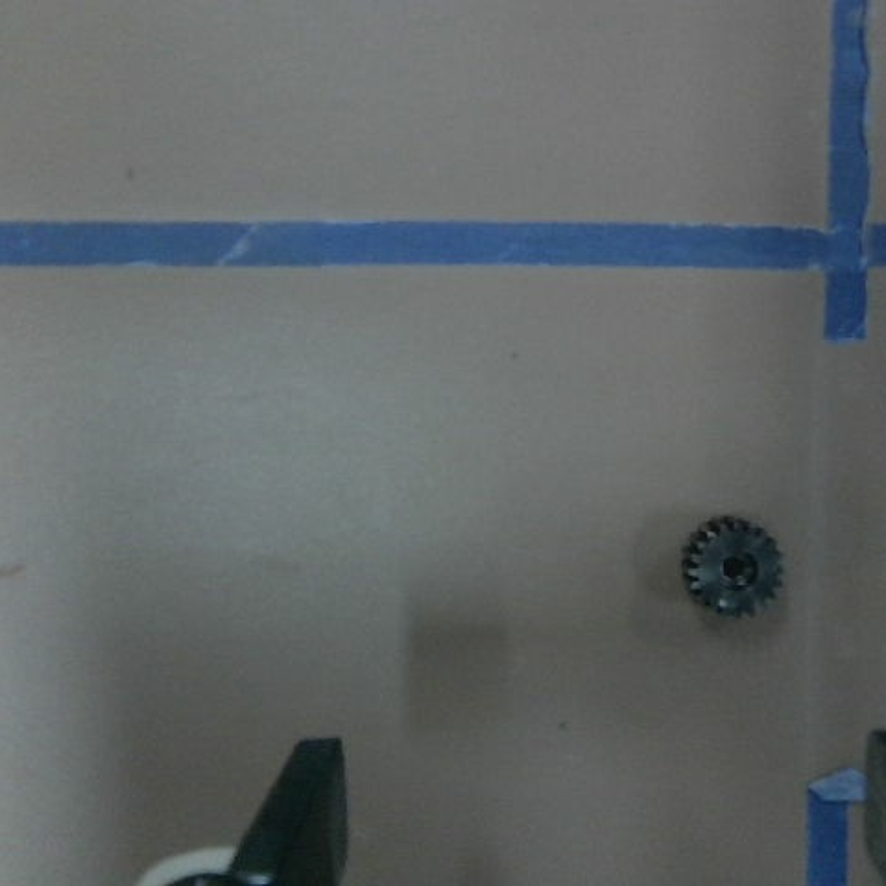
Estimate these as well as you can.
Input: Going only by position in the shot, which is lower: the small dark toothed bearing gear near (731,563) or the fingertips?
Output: The fingertips
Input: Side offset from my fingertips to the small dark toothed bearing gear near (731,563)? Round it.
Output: Right: 3cm
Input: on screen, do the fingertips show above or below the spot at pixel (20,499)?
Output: Below
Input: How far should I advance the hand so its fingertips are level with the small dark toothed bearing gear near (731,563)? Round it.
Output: Roughly 4cm
